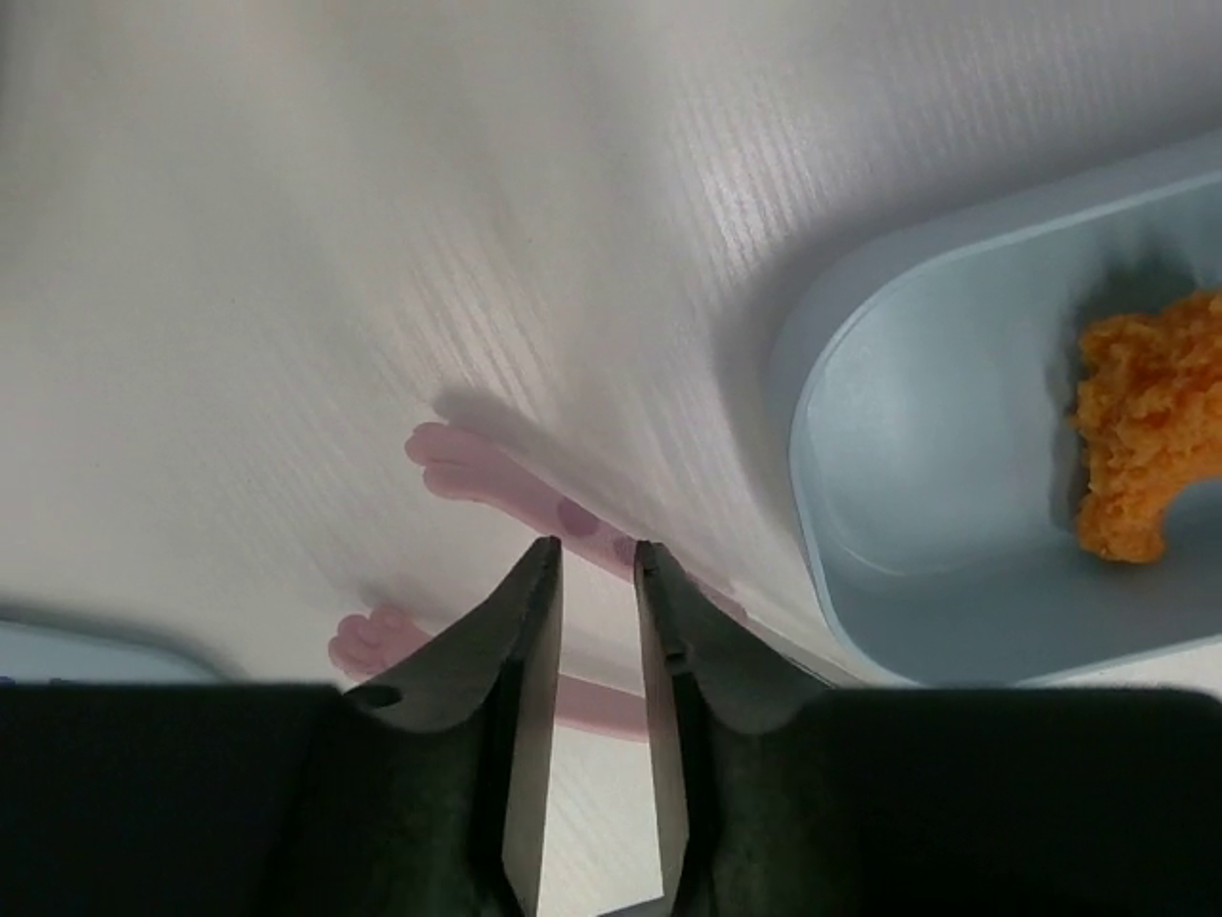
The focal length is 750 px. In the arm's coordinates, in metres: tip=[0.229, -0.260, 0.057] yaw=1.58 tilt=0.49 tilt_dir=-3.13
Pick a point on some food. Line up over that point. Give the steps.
Food: pixel (1148, 419)
Where the gripper would land: (606, 473)
Error right in the image ≈ 0.113 m
Error up in the image ≈ 0.027 m
Image right, in the arm's axes = (cos(yaw), sin(yaw)) = (cos(1.58), sin(1.58)) = (-0.009, 1.000)
Image up, in the arm's axes = (-sin(yaw), cos(yaw)) = (-1.000, -0.009)
Move = error right × image right + error up × image up = 0.113 × (-0.009, 1.000) + 0.027 × (-1.000, -0.009) = (-0.028, 0.113) m
New position = tip + move = (0.229, -0.260) + (-0.028, 0.113) = (0.201, -0.147) m
Length of the move = √((-0.028)² + 0.113²) = 0.116 m
Lined up before moving (within 0.02 m)? 0.116 ≥ 0.02, so no
